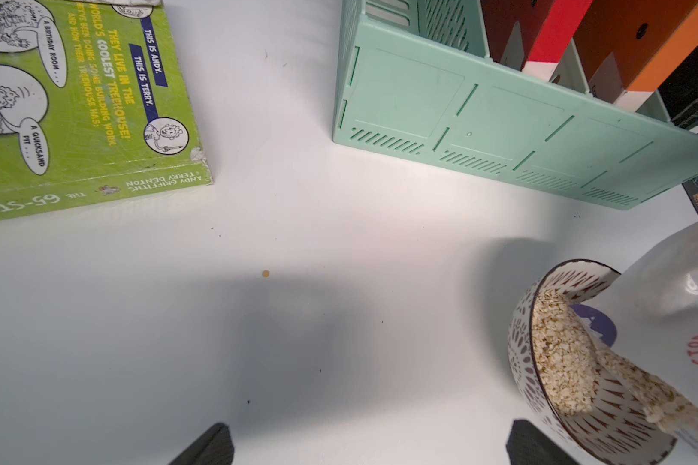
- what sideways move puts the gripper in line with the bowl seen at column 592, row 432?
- Right 14 centimeters.
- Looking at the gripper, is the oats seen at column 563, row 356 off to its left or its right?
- Right.
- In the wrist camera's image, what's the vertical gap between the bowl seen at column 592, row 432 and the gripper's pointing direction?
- Down 8 centimeters.
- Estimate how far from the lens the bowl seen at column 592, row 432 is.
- Around 18 centimeters.
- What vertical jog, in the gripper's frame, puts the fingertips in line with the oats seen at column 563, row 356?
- Down 6 centimeters.
